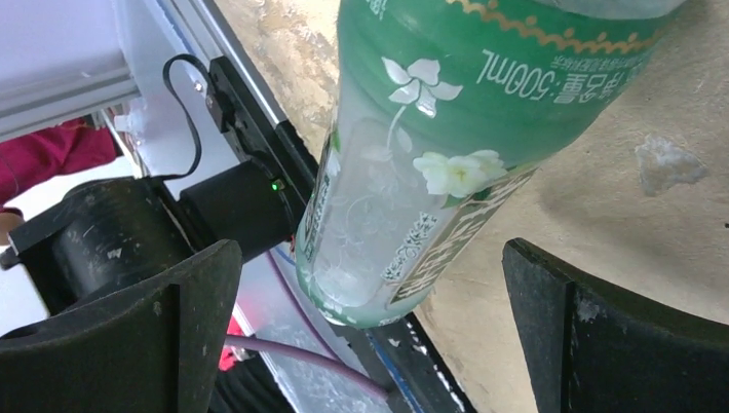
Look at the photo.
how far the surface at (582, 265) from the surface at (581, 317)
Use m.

approximately 0.066 metres

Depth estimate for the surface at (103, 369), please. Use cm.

approximately 7.6 centimetres

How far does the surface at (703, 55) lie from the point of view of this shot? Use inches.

approximately 3.8 inches

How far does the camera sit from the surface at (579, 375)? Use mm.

approximately 95 millimetres

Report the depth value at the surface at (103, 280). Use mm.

approximately 226 millimetres

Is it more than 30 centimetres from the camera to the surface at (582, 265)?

no

